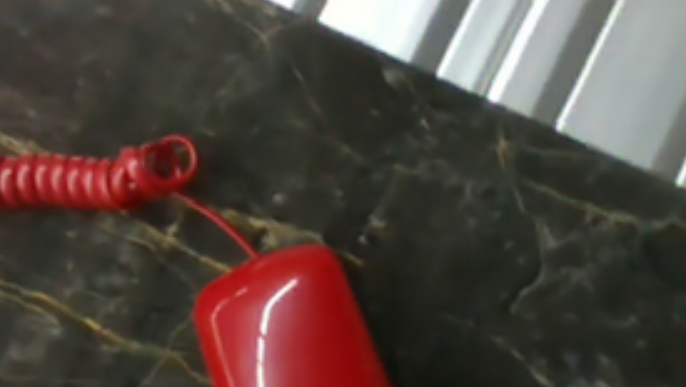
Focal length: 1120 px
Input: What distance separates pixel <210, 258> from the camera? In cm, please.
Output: 34.3
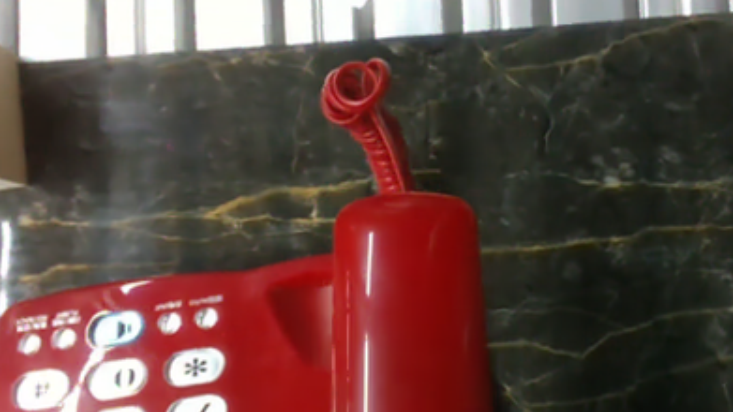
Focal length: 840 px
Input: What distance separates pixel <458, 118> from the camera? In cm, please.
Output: 37.2
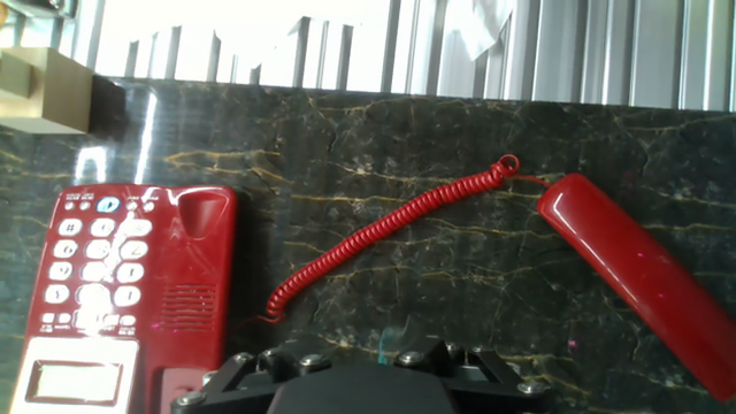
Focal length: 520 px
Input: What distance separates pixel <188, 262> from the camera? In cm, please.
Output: 42.5
